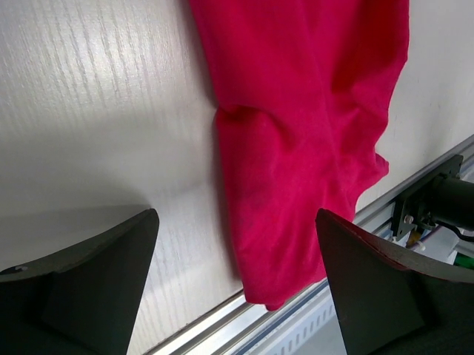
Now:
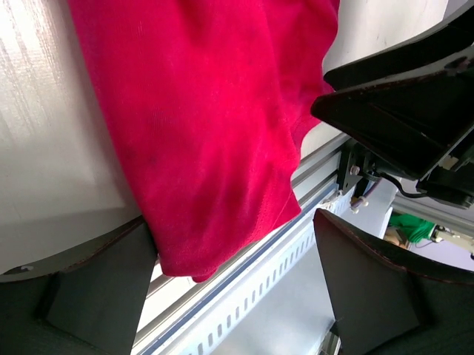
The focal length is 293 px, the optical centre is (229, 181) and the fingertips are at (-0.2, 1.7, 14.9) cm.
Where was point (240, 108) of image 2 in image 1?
[309, 183]
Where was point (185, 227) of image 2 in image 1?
[265, 268]
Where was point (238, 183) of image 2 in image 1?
[304, 238]
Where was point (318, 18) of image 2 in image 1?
[372, 117]
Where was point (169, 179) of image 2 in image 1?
[256, 235]
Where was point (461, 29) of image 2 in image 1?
out of view
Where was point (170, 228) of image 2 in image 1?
[255, 269]
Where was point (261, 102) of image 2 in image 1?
[325, 177]
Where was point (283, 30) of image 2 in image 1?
[344, 126]
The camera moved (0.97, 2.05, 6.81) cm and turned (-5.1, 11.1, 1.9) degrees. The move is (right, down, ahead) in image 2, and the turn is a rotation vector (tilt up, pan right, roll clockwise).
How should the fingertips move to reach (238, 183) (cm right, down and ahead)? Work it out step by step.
Same point in image 1: (304, 238)
Lens distortion: small
Without the rotation = (304, 238) rotated by (5.1, -11.1, -1.9) degrees = (246, 208)
Disparity in y = 208 - 183 = 25 px
Pixels from centre = 208 - 181 = 27 px
Depth = (focal length * move down - pixels from centre * move ahead) / disparity = (293 * 2.05 - 27 * 6.81) / 25 = (600.65 - 183.87) / 25 = 416.78 / 25 = 16.7 cm
Right of the camera = (x - centre x) * depth / focal length = (238 - 229) * 16.7 / 293 = 0.5 cm
Down from the camera = (y - centre y) * depth / focal length = (183 - 181) * 16.7 / 293 = 0.1 cm
Offset = (right, down, depth) - fingertips = (0.5, 0.1, 16.7) - (-0.2, 1.7, 14.9) = (0.7, -1.6, 1.8) cm
Would closing now pinch that exact spot? no
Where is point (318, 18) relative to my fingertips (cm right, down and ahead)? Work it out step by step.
Same point in image 1: (372, 117)
Lens distortion: small
Without the rotation = (372, 117) rotated by (5.1, -11.1, -1.9) degrees = (307, 91)
Disparity in y = 91 - 18 = 73 px
Pixels from centre = 91 - 181 = -90 px
Depth = (focal length * move down - pixels from centre * move ahead) / disparity = (293 * 2.05 - (-90) * 6.81) / 73 = (600.65 - (-612.9)) / 73 = 1213.55 / 73 = 16.6 cm
Right of the camera: about 5.2 cm
Down from the camera: about -9.4 cm
Offset = (right, down, depth) - fingertips = (5.2, -9.4, 16.6) - (-0.2, 1.7, 14.9) = (5.4, -11.1, 1.7) cm
Would closing now pinch that exact spot? no
